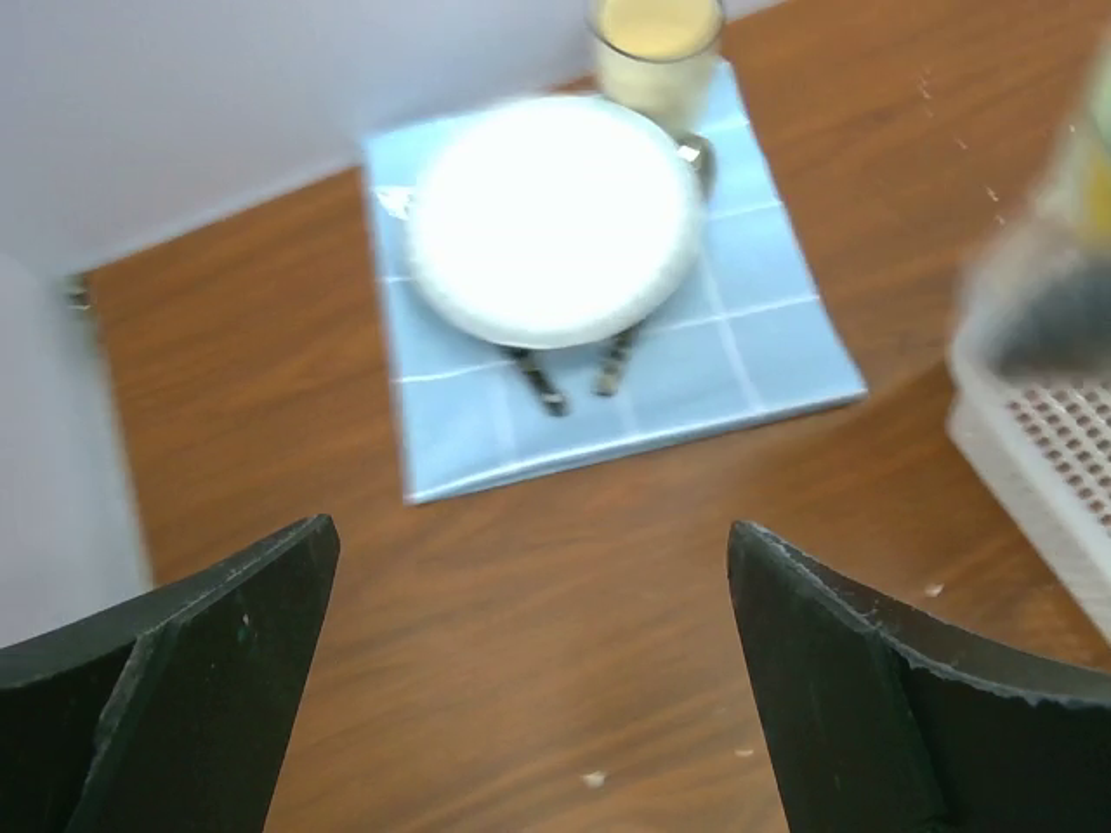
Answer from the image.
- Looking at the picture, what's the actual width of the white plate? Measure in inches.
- 8.1 in
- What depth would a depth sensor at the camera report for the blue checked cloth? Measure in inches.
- 18.4 in
